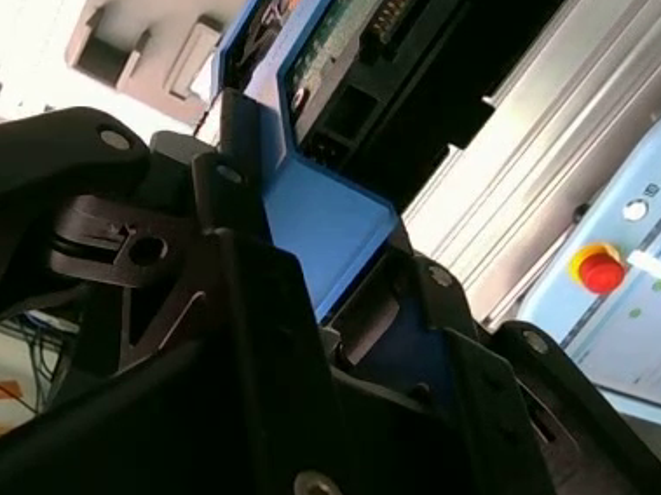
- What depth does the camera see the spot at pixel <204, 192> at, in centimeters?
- Around 10.7cm.
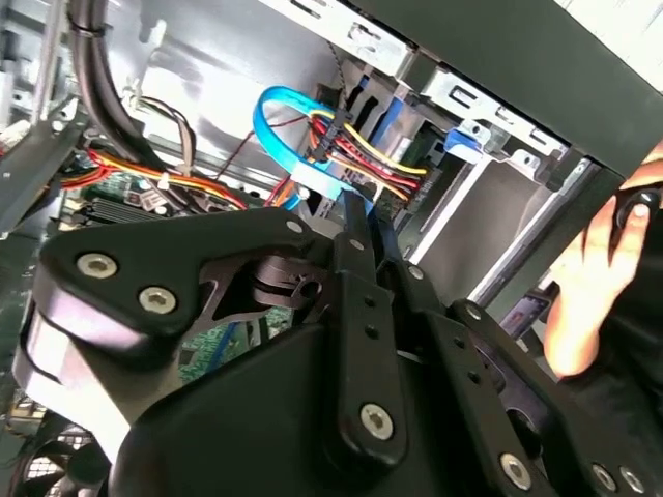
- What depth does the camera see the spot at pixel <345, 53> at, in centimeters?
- Around 29.7cm.
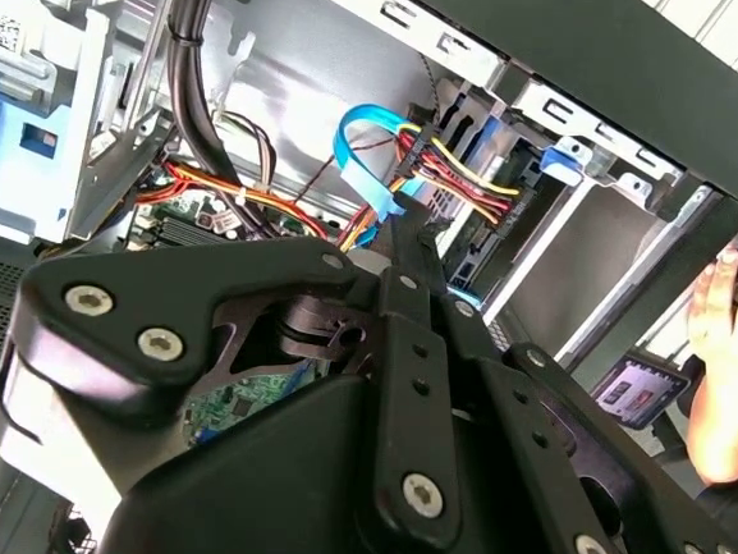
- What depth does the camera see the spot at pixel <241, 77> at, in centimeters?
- Around 32.6cm.
